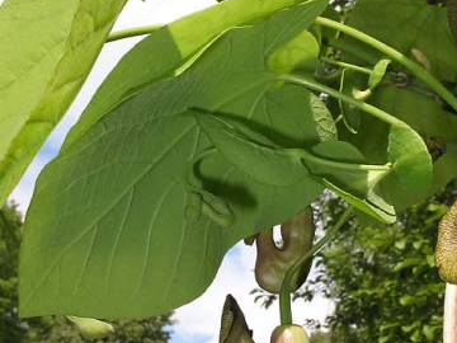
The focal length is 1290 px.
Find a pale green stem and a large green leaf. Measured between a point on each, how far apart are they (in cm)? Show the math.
Pale green stem: pixel (411, 69), depth ≈ 37.2 cm
Large green leaf: pixel (164, 186), depth ≈ 36.5 cm
Gap in the image plane ≈ 7.8 cm
Depth gap = 37.2 - 36.5 = 0.7 cm
Straight-line distance = √(gap in the image plane² + depth gap²) = √(7.8² + 0.7²) = 7.8 cm
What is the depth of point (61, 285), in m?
0.356
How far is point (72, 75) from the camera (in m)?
0.275
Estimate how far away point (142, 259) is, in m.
0.370
